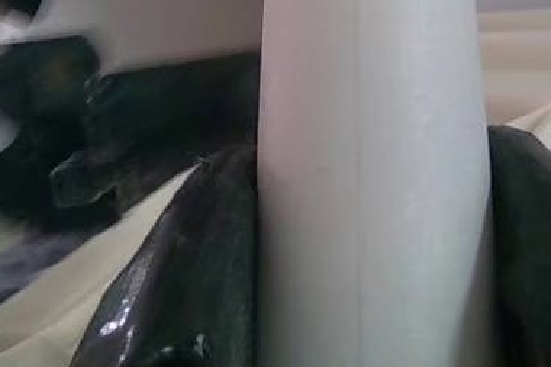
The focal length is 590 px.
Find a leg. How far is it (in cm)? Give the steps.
Location: (367, 57)
Opposite edges: (260, 116), (483, 116)
Apparent size = 483 - 260 = 223 px
Physical size ≈ 3.0 cm
Depth = focal length × physical size / apparent size = 590 × 3.0 / 223 = 7.9 cm
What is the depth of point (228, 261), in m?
0.066
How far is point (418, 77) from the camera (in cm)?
7.4
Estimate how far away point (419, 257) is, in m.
0.068
